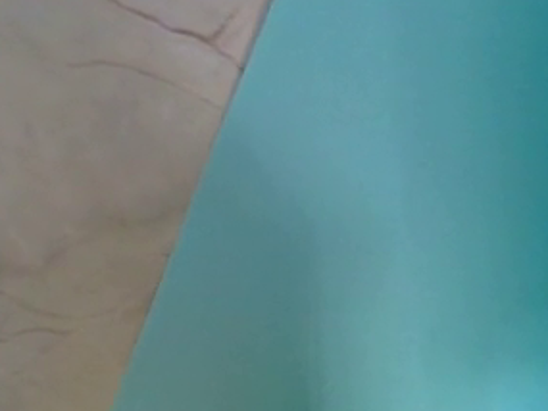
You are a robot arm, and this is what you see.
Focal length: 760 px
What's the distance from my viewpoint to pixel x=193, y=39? 7.1 cm.
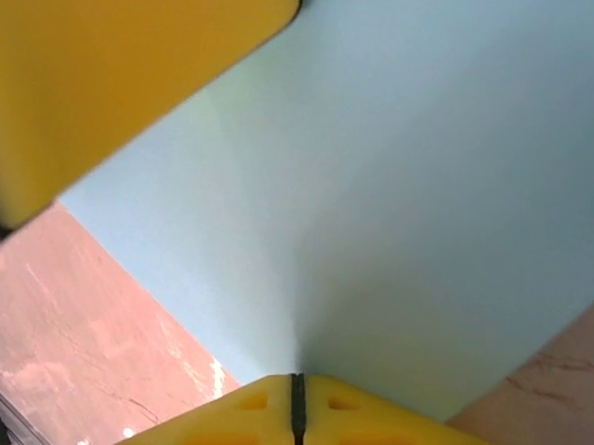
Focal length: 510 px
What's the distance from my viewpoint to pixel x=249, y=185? 8.1 cm.
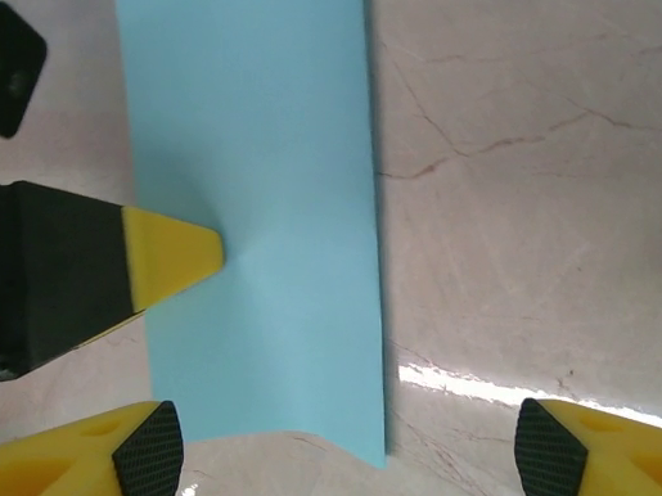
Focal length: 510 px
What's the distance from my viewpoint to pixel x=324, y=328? 18.0 cm.
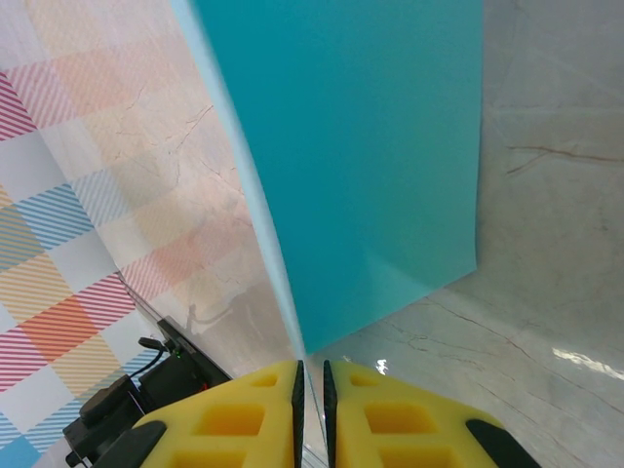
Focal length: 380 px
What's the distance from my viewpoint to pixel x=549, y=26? 5.9 cm.
